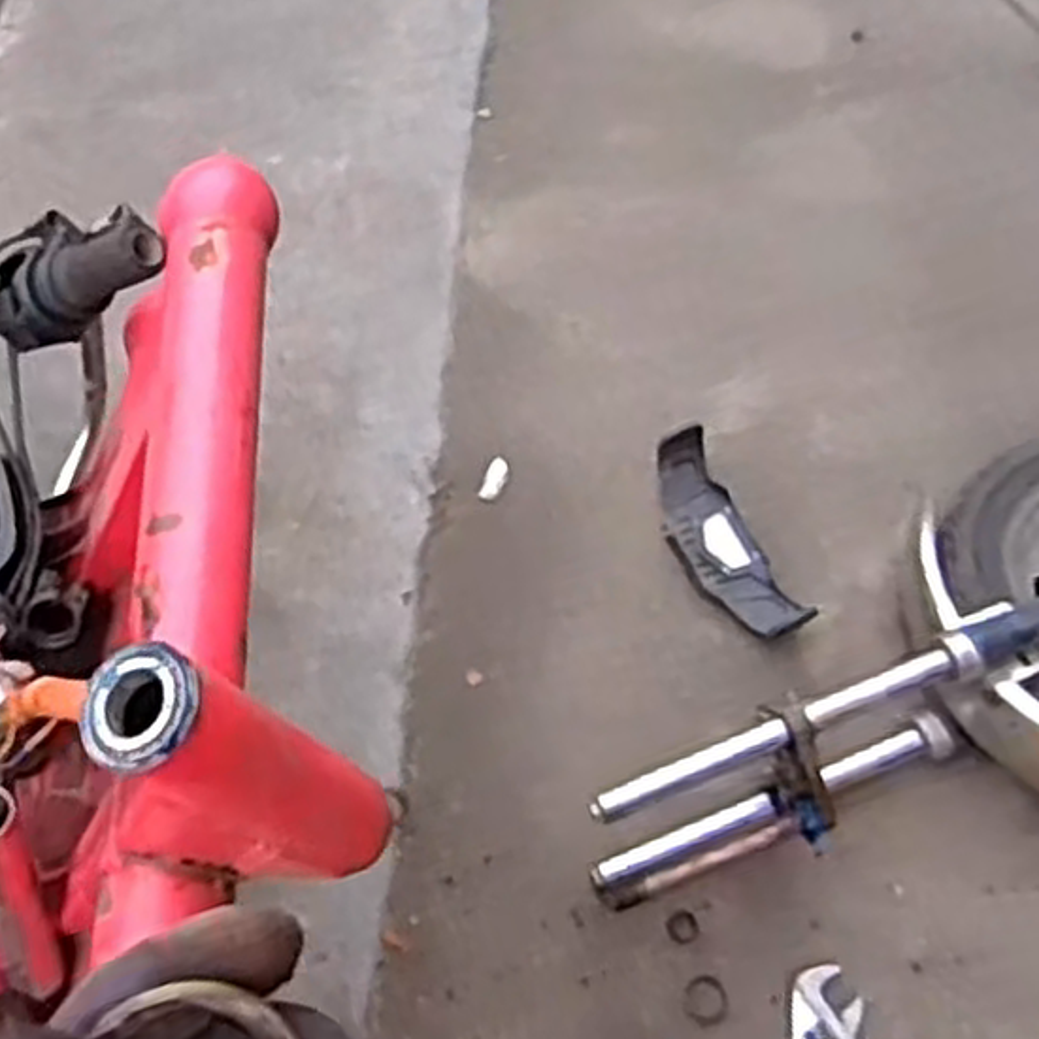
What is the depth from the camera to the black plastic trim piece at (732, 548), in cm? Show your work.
Edges: (659, 443), (781, 638)
Physical span across the line of sight ~ 26.0 cm
Span in the image = sqrt((781 - 659)**2 + (638 - 443)**2) = 230 px
Focal length ~ 1260 px
Depth = focal length * physical span / span in the image = 1260 * 26.0 / 230 = 142.4 cm
